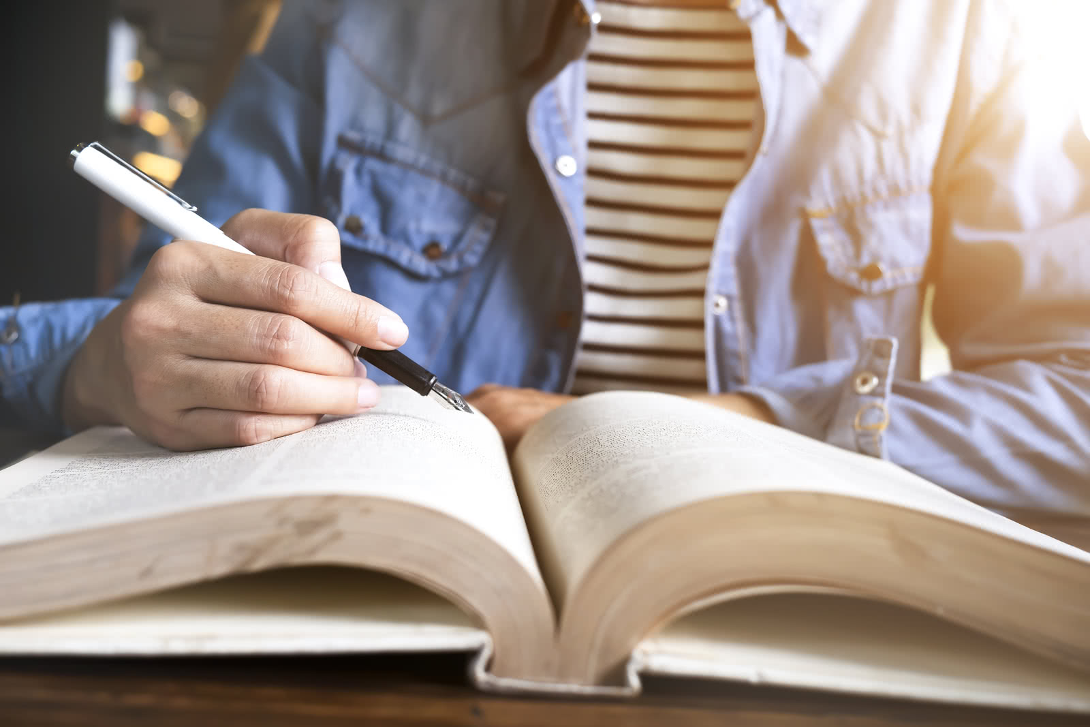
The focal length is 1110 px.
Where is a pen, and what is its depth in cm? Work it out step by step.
Location: (210, 234)
Endpoints: (75, 148), (471, 410)
Size in the image = sqrt((471 - 75)^2 + (410 - 148)^2) = 475 px
Real size ≈ 13.3 cm
Distance = focal length * real size / size in the image = 1110 * 13.3 / 475 = 31.1 cm
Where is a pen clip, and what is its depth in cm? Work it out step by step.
Location: (141, 174)
Endpoints: (81, 144), (195, 210)
Size in the image = sqrt((195 - 81)^2 + (210 - 144)^2) = 132 px
Real size ≈ 3.7 cm
Distance = focal length * real size / size in the image = 1110 * 3.7 / 132 = 31.1 cm
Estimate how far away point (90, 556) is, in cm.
23.2
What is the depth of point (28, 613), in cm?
23.2
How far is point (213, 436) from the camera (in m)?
0.30
